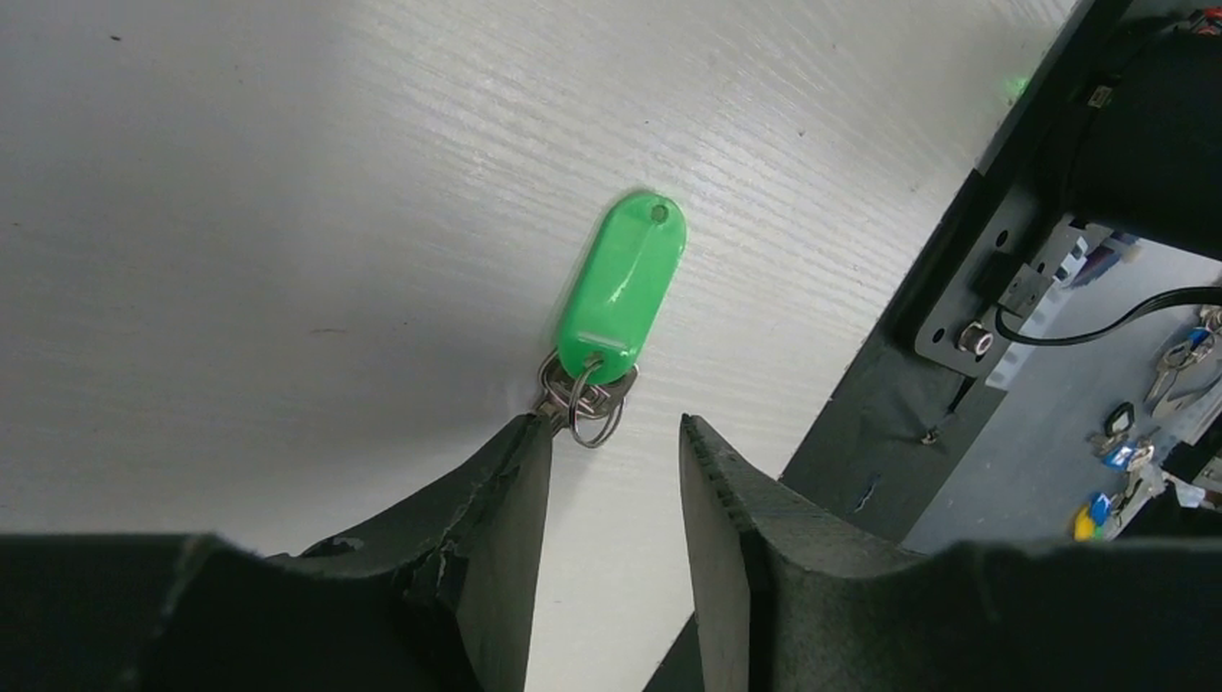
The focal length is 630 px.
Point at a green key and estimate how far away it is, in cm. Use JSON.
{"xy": [630, 267], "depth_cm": 14.9}
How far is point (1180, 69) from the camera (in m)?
0.19
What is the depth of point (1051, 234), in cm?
22.7
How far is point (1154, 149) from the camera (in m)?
0.19
